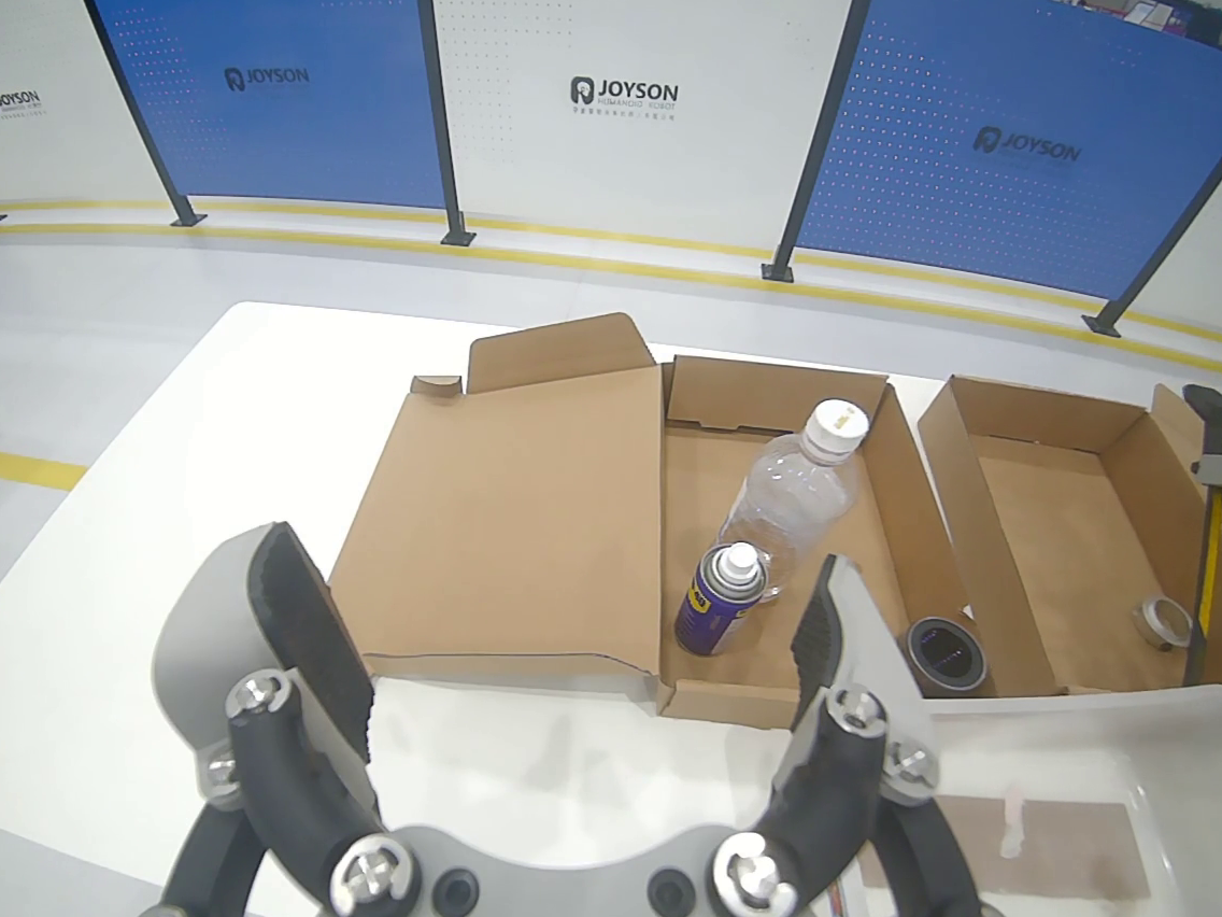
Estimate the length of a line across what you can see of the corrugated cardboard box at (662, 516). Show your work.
True span ≈ 49.3 cm
Endpoints: (373, 475), (953, 558)
Span in the image = √((953 − 373)² + (558 − 475)²) = 586 px
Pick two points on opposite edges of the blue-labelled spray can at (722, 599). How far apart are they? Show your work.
True span ≈ 3.9 cm
Endpoints: (691, 583), (746, 611)
Span in the image = √((746 − 691)² + (611 − 583)²) = 62 px
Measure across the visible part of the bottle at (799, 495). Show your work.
True span ≈ 6.1 cm
Endpoints: (756, 460), (833, 522)
Span in the image = √((833 − 756)² + (522 − 460)²) = 99 px
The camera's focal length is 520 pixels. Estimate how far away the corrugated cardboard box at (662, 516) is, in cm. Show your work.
Distance from the camera = focal length × true span / span in the image = 520 × 49.3 / 586 = 43.7 cm
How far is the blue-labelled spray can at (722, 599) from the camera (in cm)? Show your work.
Distance from the camera = focal length × true span / span in the image = 520 × 3.9 / 62 = 32.7 cm
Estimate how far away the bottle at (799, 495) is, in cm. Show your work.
Distance from the camera = focal length × true span / span in the image = 520 × 6.1 / 99 = 32.0 cm
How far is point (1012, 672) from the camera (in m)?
0.357
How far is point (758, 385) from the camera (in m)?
0.492
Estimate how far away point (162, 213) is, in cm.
261.4
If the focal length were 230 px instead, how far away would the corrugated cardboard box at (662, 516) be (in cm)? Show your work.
Distance from the camera = focal length × true span / span in the image = 230 × 49.3 / 586 = 19.3 cm
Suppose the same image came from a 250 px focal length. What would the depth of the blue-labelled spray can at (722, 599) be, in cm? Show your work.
Distance from the camera = focal length × true span / span in the image = 250 × 3.9 / 62 = 15.7 cm
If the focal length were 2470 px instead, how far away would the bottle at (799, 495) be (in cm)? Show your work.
Distance from the camera = focal length × true span / span in the image = 2470 × 6.1 / 99 = 152.2 cm
